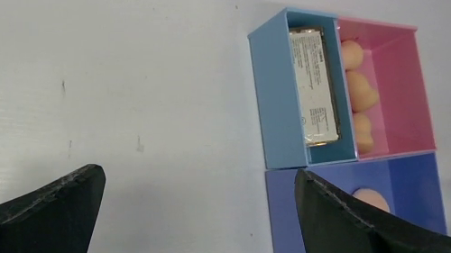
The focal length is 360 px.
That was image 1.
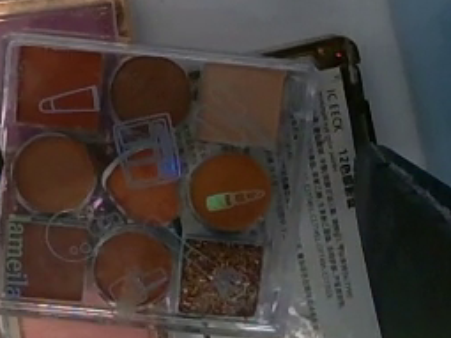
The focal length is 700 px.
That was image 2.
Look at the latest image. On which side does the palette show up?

left

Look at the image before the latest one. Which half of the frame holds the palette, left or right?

right

